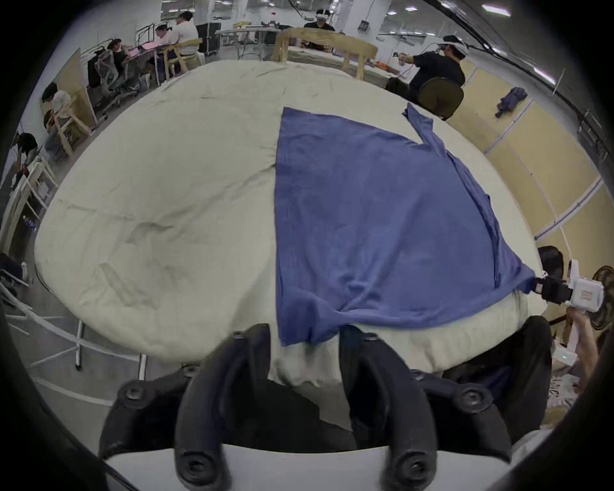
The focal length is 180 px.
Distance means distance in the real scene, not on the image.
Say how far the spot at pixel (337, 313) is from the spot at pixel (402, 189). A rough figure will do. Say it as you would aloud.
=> Twenty-two centimetres.
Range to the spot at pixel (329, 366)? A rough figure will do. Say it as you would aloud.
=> Fourteen centimetres.
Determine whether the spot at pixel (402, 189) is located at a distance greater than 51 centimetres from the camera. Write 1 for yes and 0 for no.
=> 0
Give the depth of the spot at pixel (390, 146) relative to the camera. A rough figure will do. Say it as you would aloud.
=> Thirty-one centimetres.
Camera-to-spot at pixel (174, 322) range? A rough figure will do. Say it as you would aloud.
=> Twelve centimetres.
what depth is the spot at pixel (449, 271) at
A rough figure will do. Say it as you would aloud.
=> Twenty centimetres.
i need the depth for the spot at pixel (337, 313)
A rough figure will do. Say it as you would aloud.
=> Fifteen centimetres.
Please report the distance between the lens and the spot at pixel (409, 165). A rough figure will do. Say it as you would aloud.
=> Thirty centimetres.
